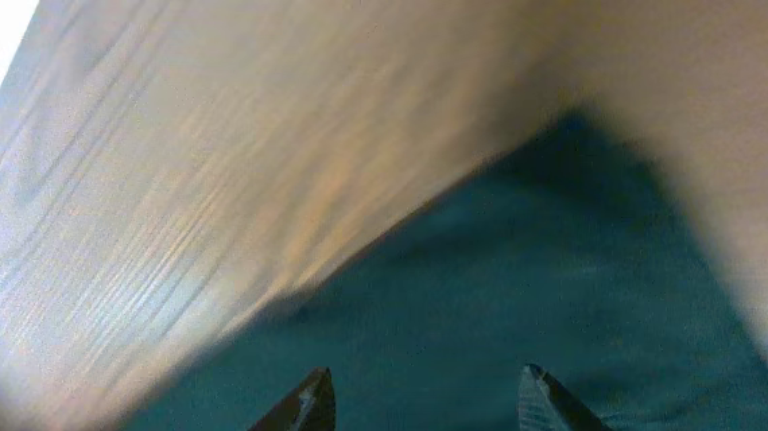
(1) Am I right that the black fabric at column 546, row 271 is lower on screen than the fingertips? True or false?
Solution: false
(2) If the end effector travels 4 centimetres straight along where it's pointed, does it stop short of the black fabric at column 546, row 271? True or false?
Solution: true
